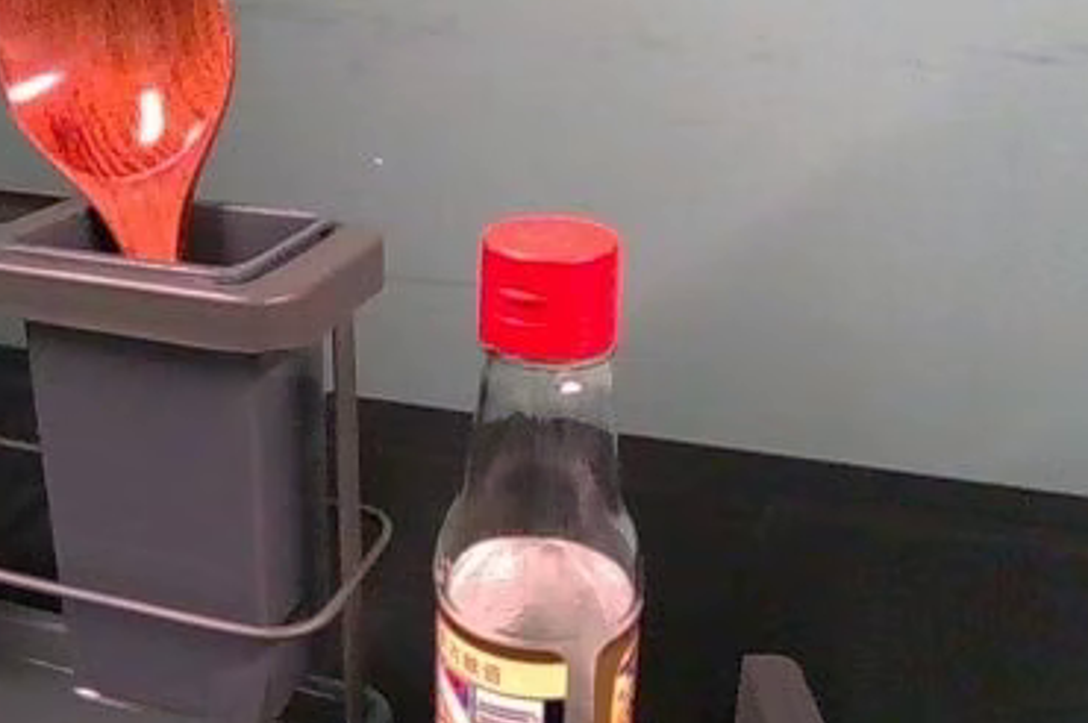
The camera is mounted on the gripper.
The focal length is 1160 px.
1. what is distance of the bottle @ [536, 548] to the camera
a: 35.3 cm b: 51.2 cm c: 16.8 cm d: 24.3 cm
d
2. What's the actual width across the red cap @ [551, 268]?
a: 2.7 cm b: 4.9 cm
a
